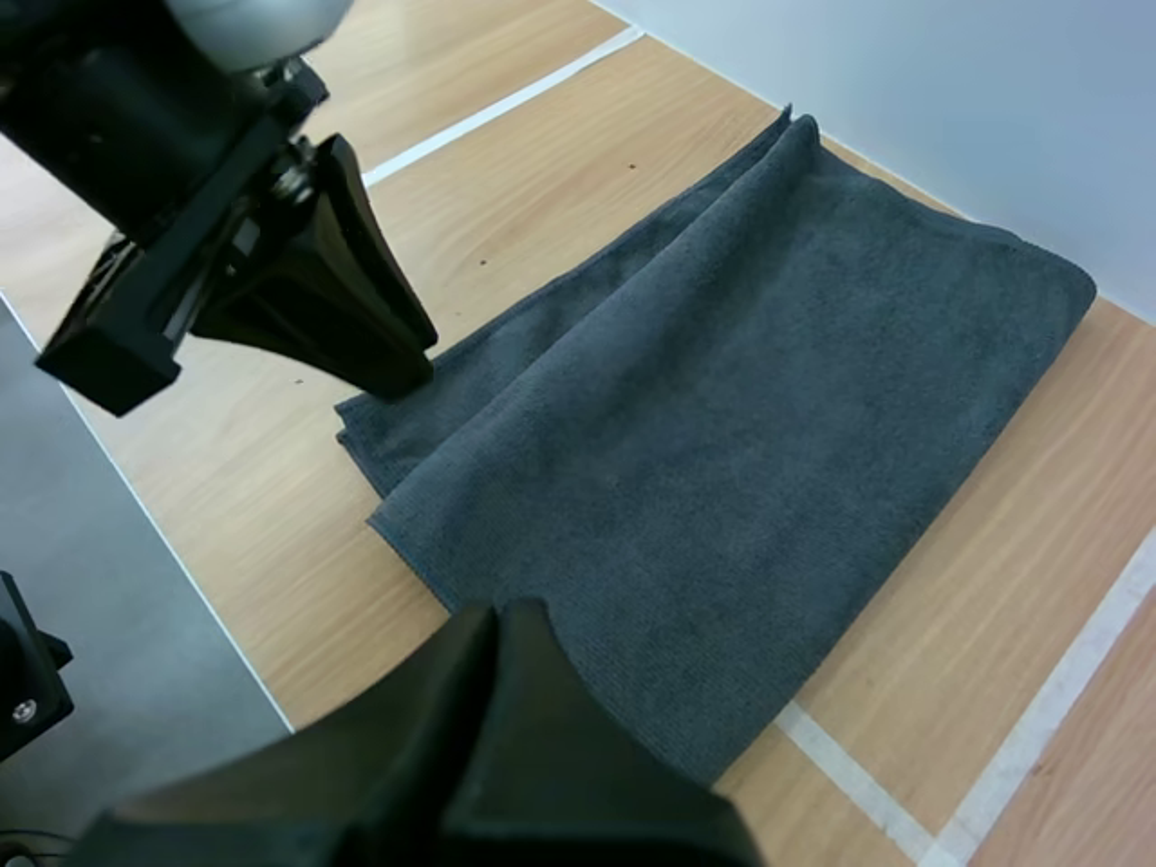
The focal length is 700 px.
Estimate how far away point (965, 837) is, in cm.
25.1
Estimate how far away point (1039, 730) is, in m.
0.270
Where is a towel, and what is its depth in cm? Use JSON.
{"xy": [692, 450], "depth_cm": 32.2}
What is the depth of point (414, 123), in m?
0.457
